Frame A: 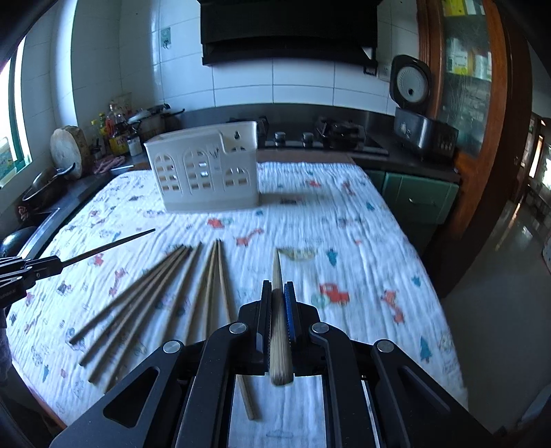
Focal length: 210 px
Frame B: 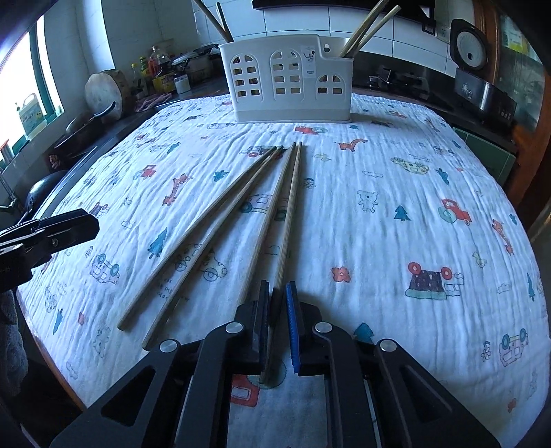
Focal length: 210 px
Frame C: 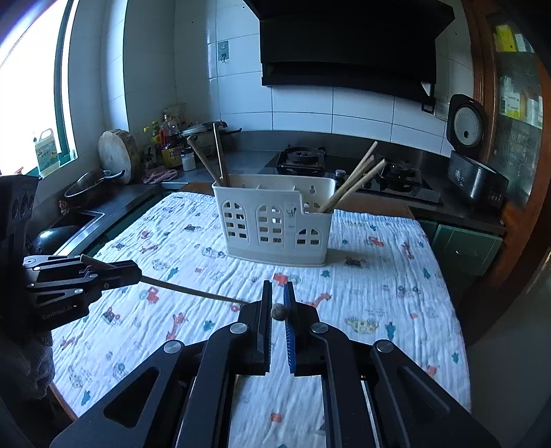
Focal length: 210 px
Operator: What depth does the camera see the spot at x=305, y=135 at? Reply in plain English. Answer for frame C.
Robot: About 41.4 in from the camera.
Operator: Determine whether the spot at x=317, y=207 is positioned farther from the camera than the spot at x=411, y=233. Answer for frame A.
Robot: No.
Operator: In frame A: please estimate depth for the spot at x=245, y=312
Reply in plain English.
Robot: 3.7 in from the camera.
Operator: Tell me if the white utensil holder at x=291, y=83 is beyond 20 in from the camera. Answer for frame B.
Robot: No.
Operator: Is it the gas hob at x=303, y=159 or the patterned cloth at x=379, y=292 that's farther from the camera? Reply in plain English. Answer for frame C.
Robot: The gas hob is the more distant one.
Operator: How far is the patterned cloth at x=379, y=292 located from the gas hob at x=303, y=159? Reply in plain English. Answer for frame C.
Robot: I get 27.3 in.
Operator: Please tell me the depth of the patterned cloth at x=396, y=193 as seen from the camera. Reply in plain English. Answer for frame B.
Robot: Close to 6.9 in.
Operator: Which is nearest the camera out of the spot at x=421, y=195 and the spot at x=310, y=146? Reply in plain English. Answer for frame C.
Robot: The spot at x=421, y=195 sits closer.
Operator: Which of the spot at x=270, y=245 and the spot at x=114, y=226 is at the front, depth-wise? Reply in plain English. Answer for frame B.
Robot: The spot at x=270, y=245.
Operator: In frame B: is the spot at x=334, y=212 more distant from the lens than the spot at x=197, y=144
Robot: No.
